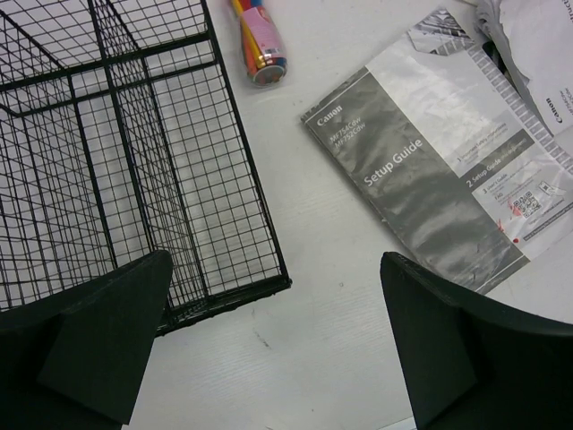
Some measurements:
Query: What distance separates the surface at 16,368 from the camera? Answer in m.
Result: approx. 0.067 metres
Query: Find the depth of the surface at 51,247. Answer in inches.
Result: approx. 13.8 inches
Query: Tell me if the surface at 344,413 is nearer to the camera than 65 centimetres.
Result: yes
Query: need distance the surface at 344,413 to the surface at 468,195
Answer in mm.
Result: approx. 250 millimetres
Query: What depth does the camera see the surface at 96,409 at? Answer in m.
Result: approx. 0.094 metres
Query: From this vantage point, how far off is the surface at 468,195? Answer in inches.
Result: approx. 13.7 inches
